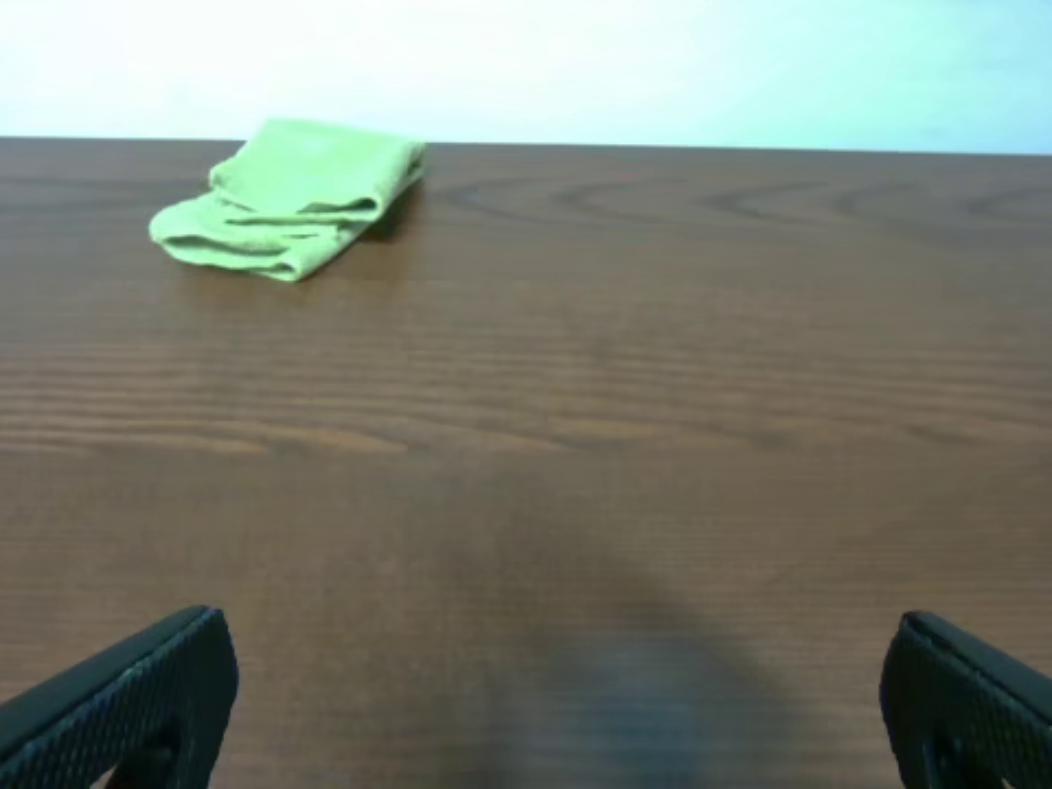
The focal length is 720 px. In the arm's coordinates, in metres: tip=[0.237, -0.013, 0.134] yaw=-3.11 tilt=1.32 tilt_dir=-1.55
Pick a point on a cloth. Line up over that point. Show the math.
Cloth: pixel (312, 183)
Spot straight below the gripper: below the picture
Gap right in the picture: about -0.148 m
Gap up in the picture: about 0.382 m
Picture right, in the arm's axes = (cos(yaw), sin(yaw)) = (cos(-3.11), sin(-3.11)) = (-1.000, -0.032)
Picture up, in the arm's axes = (-sin(yaw), cos(yaw)) = (0.032, -1.000)
Move = gap right * picture right + gap up * picture up = -0.148 * (-1.000, -0.032) + 0.382 * (0.032, -1.000) = (0.160, -0.377) m
Goal = tip + move = (0.237, -0.013) + (0.160, -0.377) = (0.397, -0.390) m
Distance to move = sqrt(0.160^2 + (-0.377)^2) = 0.410 m
Lined up before moving (within 0.02 m)? 0.410 >= 0.02, so no
